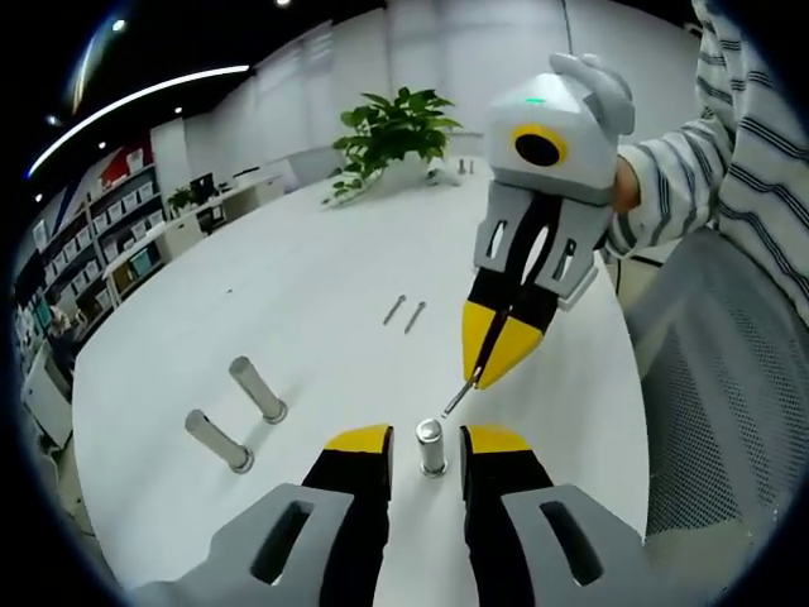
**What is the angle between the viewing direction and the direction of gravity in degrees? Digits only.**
54

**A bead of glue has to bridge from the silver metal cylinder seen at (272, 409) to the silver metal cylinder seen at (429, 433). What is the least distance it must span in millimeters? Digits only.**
121

